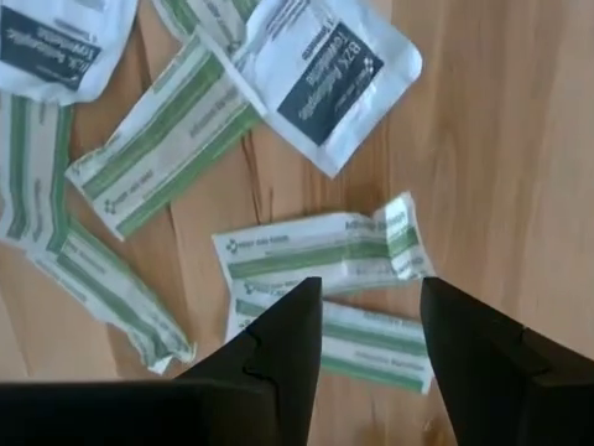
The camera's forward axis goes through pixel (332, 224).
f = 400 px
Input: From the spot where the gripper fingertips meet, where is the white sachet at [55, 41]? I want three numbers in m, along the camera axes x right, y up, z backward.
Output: (-0.115, 0.085, -0.035)
